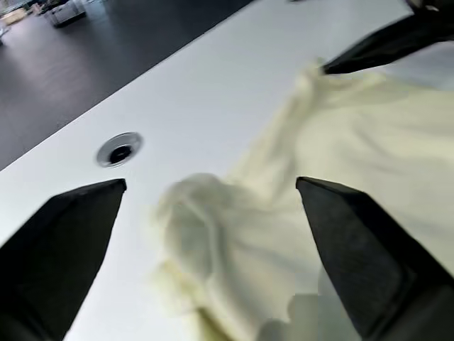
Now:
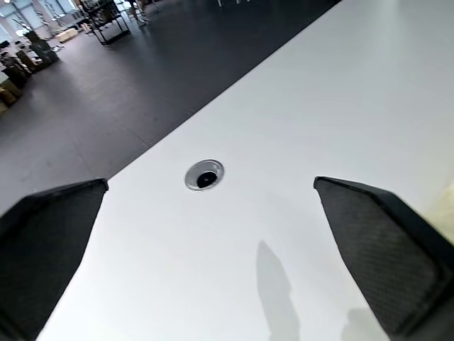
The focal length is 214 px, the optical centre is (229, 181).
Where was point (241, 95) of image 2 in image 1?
[175, 67]
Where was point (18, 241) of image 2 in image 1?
on the gripper
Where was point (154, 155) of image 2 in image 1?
[70, 131]
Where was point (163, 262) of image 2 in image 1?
hidden
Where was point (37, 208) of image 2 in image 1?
on the gripper
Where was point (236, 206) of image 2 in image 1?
[146, 180]
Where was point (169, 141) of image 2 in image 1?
[88, 116]
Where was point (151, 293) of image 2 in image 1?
hidden
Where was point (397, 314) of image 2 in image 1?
on the gripper
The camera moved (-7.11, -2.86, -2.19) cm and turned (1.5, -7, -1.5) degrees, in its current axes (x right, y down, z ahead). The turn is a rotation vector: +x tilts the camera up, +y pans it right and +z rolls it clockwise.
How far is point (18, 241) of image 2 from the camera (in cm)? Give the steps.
In image 1: it moves with the camera, so can't triangulate
Depth by eye ≈ 5.4 cm
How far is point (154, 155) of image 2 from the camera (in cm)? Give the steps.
In image 1: (70, 131)
Lens distortion: small
Without the rotation = (70, 131) rotated by (-1.5, 7, 1.5) degrees = (109, 137)
Shift in x = 109 - 154 = -45 px
Pixels from centre = 109 - 229 = -120 px
Depth = (focal length × move right - pixels from centre × move ahead) / shift = (214 × (-7.11) - (-120) × (-2.19)) / (-45) = (-1521.54 - 262.8) / (-45) = -1784.34 / (-45) = 39.7 cm
